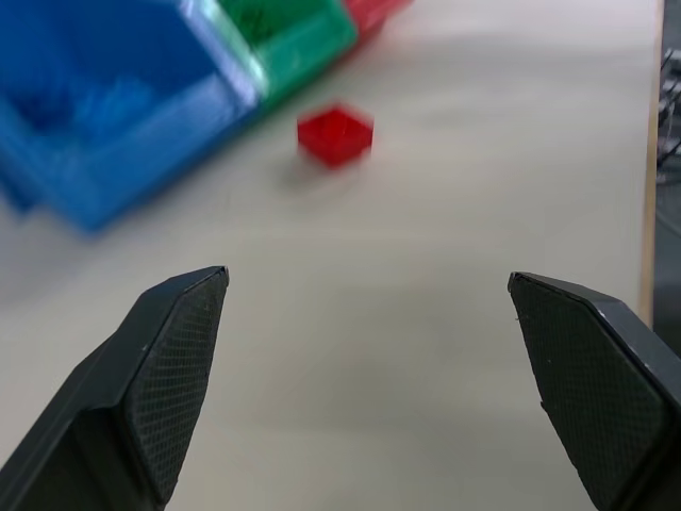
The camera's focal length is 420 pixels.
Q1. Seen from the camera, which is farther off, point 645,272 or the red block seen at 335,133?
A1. The red block seen at 335,133

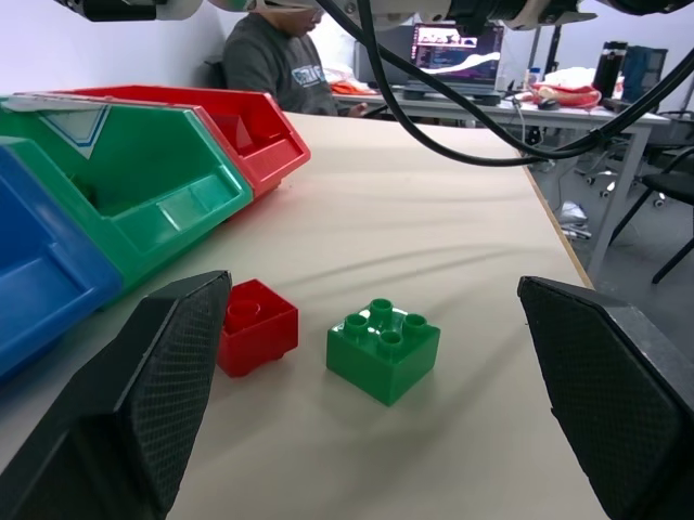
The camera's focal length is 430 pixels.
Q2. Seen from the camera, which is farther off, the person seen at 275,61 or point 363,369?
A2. The person seen at 275,61

